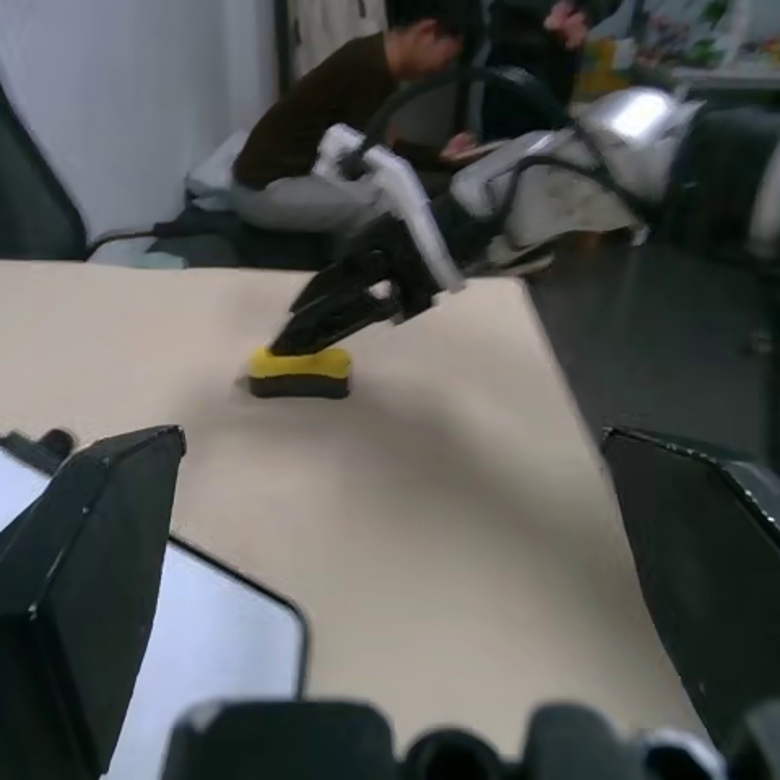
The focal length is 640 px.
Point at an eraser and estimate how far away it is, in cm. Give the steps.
Pixel: (298, 371)
Opposite edges: (247, 373), (350, 373)
Span in pixels = 350 - 247 = 103 px
Physical span ≈ 6.7 cm
Depth = focal length × physical span / span in pixels = 640 × 6.7 / 103 = 41.6 cm
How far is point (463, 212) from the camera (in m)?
0.348
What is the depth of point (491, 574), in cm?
30.1
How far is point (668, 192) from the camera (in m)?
0.297
